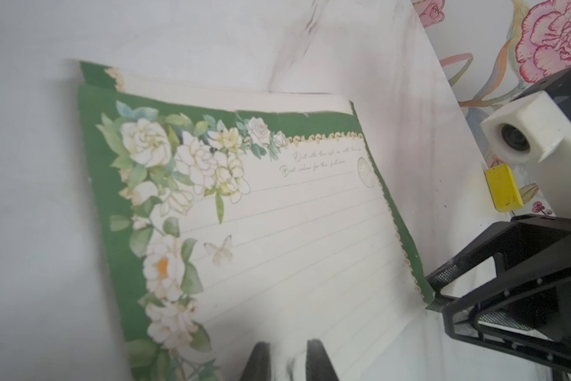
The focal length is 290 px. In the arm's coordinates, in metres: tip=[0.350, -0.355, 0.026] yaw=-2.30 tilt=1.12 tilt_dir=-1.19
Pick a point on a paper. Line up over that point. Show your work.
Paper: at (252, 236)
Going straight down, the gripper lands at: (265, 358)
Gap right in the image ≈ -0.010 m
Gap up in the image ≈ 0.040 m
Image right, in the arm's axes = (cos(yaw), sin(yaw)) = (cos(-2.30), sin(-2.30)) = (-0.666, -0.746)
Image up, in the arm's axes = (-sin(yaw), cos(yaw)) = (0.746, -0.666)
Move = gap right × image right + gap up × image up = -0.010 × (-0.666, -0.746) + 0.040 × (0.746, -0.666) = (0.037, -0.019) m
Goal = tip + move = (0.350, -0.355) + (0.037, -0.019) = (0.387, -0.374) m
Length of the move = √(0.037² + (-0.019)²) = 0.042 m
Lined up already (within 0.02 m)? 0.042 ≥ 0.02, so no
